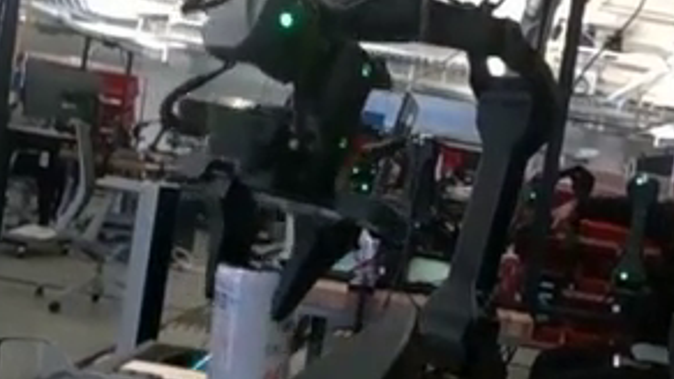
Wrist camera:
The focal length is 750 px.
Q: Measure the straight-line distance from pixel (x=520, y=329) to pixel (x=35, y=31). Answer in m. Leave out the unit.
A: 4.57
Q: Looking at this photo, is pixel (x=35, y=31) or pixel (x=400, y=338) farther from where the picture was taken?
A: pixel (x=35, y=31)
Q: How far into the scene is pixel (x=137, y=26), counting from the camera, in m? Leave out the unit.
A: 5.52
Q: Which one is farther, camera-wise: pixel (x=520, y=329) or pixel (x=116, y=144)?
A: pixel (x=116, y=144)
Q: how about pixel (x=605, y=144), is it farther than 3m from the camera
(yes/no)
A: Yes
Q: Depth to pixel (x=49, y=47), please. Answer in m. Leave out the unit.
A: 5.44
